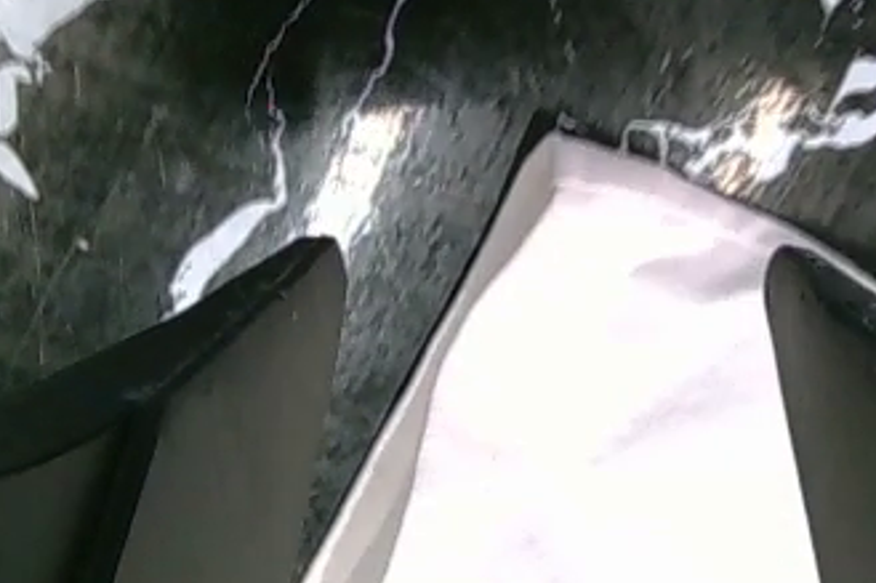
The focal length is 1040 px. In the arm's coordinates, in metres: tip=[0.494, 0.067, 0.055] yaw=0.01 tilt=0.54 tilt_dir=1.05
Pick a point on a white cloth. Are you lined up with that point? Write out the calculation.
White cloth: at (560, 576)
Where the gripper would land: (495, 169)
Offset right in the picture ≈ 0.014 m
Offset up in the picture ≈ -0.101 m
Picture right, in the arm's axes = (cos(yaw), sin(yaw)) = (cos(0.01), sin(0.01)) = (1.000, 0.010)
Picture up, in the arm's axes = (-sin(yaw), cos(yaw)) = (-0.010, 1.000)
Move = offset right · picture right + offset up · picture up = 0.014 · (1.000, 0.010) + (-0.101) · (-0.010, 1.000) = (0.015, -0.101) m
Goal = tip + move = (0.494, 0.067) + (0.015, -0.101) = (0.509, -0.034) m
Distance to move = √(0.015² + (-0.101)²) = 0.102 m
Lined up (within 0.02 m)? 0.102 ≥ 0.02, so no
